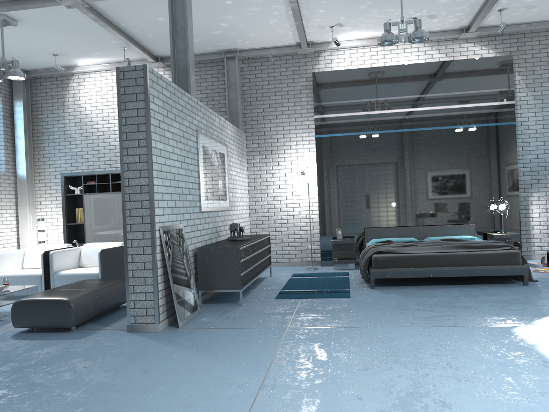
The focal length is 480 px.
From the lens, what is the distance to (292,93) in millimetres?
8760

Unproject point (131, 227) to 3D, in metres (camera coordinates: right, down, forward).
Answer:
(-1.34, 0.20, 4.47)

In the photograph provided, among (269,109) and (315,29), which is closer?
(315,29)

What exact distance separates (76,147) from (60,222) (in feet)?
5.00

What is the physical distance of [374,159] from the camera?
8.40 meters

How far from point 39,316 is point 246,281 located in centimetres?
230

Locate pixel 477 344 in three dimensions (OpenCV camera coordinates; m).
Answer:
(1.54, 1.05, 3.60)

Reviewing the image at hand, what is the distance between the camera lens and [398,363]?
10.7 feet

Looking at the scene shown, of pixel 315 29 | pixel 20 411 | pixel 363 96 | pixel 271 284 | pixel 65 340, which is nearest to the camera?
pixel 20 411

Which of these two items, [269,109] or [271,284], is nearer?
[271,284]

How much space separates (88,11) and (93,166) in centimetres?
357

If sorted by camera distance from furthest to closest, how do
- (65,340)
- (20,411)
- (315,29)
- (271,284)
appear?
(315,29) → (271,284) → (65,340) → (20,411)

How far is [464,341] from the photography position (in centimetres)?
369

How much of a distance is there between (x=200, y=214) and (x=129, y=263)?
155 cm

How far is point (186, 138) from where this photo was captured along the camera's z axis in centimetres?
548

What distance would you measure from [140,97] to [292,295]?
2.94 m

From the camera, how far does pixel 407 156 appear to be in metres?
8.32

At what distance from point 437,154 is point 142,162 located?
5.58 m

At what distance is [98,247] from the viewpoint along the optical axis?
6.91 m

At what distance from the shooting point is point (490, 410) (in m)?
2.49

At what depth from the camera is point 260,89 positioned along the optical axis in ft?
29.0

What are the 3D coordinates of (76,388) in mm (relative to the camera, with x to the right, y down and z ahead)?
(-1281, 1181, 3076)

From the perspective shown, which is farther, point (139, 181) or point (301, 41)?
point (301, 41)
